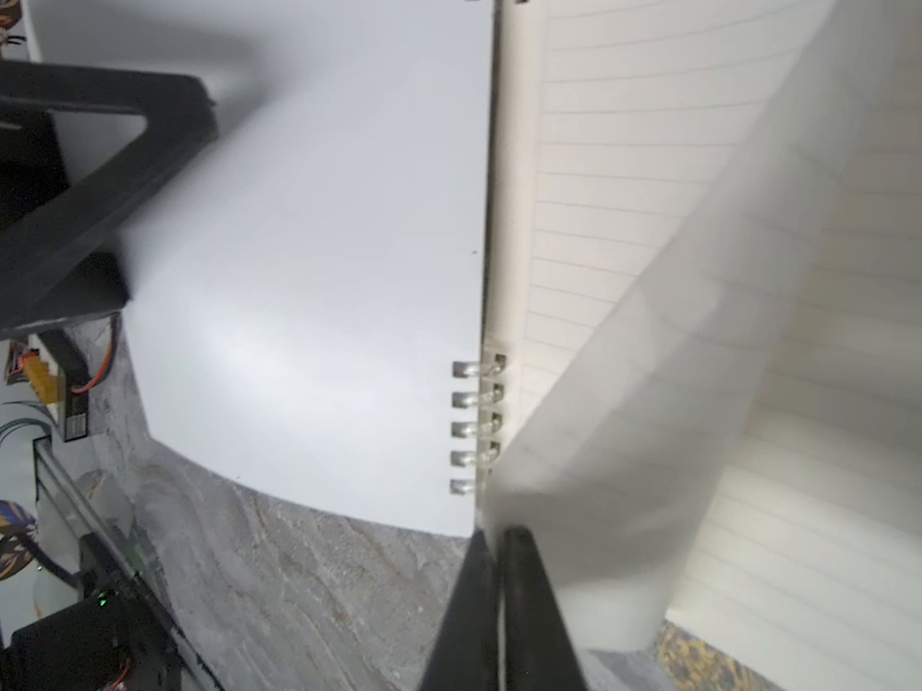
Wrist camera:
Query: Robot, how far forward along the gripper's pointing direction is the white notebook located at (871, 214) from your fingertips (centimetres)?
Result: 4.0
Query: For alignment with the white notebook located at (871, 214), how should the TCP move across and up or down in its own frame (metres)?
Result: 0.076 right, 0.049 up
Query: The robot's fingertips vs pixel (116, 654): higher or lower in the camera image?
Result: higher
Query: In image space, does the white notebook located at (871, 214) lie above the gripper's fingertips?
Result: yes
